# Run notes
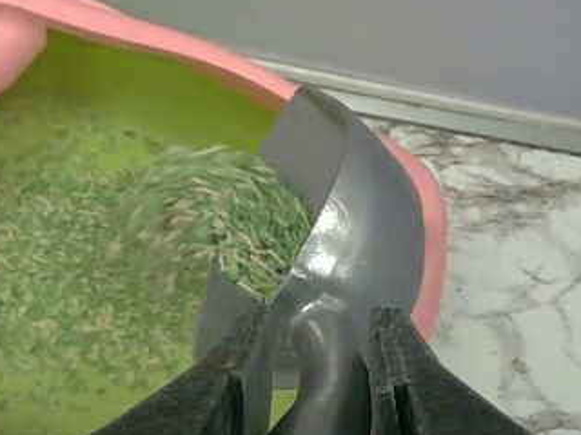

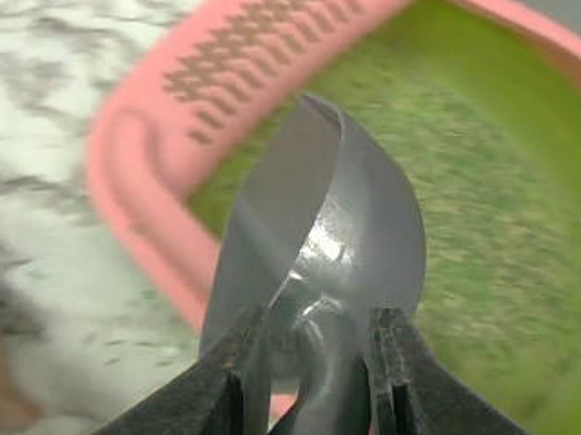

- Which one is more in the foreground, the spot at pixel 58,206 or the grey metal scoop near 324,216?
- The grey metal scoop near 324,216
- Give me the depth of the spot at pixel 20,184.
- 508 millimeters
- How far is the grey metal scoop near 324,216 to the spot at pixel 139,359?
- 339 millimeters
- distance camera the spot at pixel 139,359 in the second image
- 477 millimeters
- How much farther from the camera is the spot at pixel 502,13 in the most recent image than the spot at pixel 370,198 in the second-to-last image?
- 247 millimeters
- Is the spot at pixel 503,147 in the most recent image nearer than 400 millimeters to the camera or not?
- Nope
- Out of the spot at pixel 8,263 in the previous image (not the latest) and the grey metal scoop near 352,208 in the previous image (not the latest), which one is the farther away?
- The spot at pixel 8,263 in the previous image (not the latest)
